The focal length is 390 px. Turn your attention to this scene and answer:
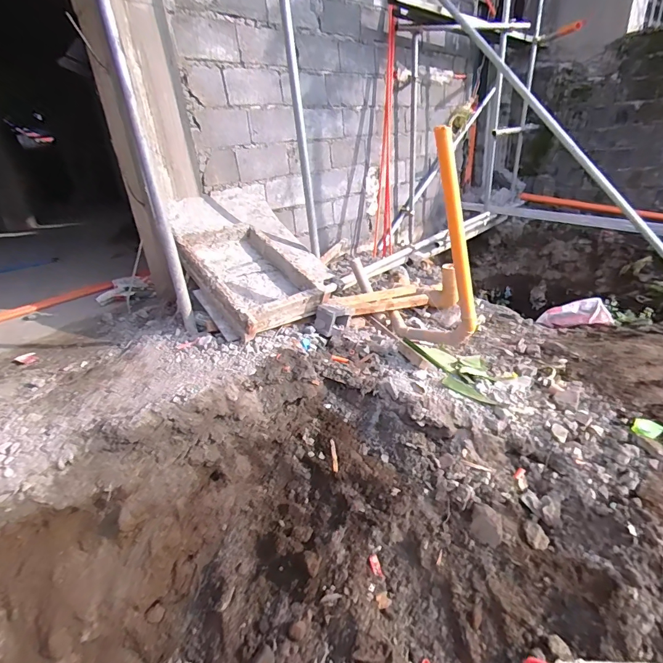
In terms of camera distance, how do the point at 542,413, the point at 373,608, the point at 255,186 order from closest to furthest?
the point at 373,608 → the point at 542,413 → the point at 255,186

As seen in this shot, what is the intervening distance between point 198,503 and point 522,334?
1.93m

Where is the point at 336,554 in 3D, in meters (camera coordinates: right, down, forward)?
(0.015, 0.723, 1.274)

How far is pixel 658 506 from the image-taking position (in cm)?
130.6

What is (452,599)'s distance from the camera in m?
1.22

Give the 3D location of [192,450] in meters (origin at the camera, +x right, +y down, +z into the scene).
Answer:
(-0.457, 0.390, 1.293)

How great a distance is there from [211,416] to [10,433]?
567 millimetres

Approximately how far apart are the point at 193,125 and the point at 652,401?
94.43 inches

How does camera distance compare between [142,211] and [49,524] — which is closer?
[49,524]

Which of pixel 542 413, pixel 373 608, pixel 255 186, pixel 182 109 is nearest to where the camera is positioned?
pixel 373 608

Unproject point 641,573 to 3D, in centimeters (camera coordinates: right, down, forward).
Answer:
(93.1, 72.7, 118.3)

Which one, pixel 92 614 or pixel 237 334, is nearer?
pixel 92 614

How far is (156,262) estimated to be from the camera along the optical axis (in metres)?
2.31

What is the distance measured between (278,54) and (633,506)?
2.63m

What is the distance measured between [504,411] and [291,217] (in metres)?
1.79

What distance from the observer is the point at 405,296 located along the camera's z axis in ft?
7.29

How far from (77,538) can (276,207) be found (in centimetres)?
198.2

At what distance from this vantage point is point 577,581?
1.21 metres

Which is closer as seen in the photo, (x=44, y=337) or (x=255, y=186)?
(x=44, y=337)

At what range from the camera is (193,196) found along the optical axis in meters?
2.07

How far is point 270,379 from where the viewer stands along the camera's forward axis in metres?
1.49

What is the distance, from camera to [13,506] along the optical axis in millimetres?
1048

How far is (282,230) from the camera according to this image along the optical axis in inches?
89.53
